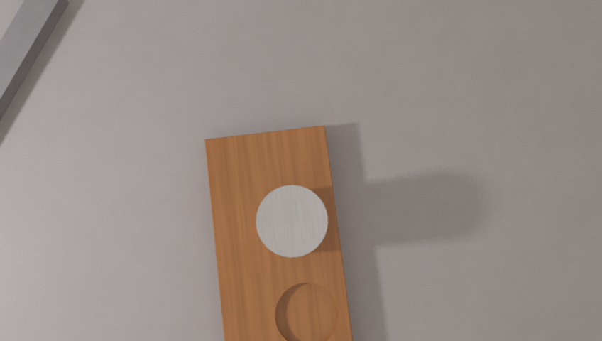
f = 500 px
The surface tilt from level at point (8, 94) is 90 degrees.
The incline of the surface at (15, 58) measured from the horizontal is 0 degrees.
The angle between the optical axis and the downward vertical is 8 degrees.
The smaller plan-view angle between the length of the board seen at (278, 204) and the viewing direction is 10 degrees.
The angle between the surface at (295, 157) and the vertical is 90 degrees.
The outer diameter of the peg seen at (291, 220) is 39 millimeters.
